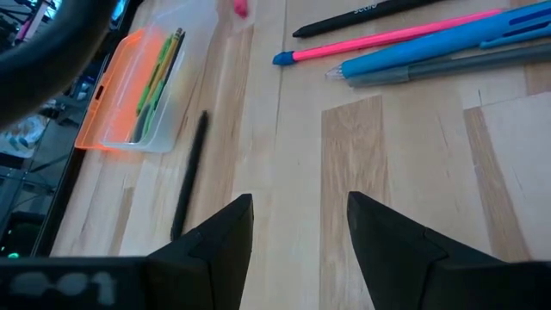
Would a small move of the gripper to the camera's left take it farther from the grey pen at [535, 54]? Answer in JSON.

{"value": "yes"}

Switching sharp focus from the grey pen at [535, 54] to the pink pen at [286, 58], should the focus distance move nearer or farther? Answer in JSON.

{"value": "farther"}

Taking x to grow rightward, would the offset dx = x_centre - x_object for the grey pen at [535, 54] be positive or negative? Answer in JSON.

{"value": "negative"}

If two balls were rolled at equal speed straight from the camera, one to the pink pen at [286, 58] and one to the grey pen at [535, 54], which object would be hit later, the grey pen at [535, 54] or the pink pen at [286, 58]? Answer in JSON.

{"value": "the pink pen"}

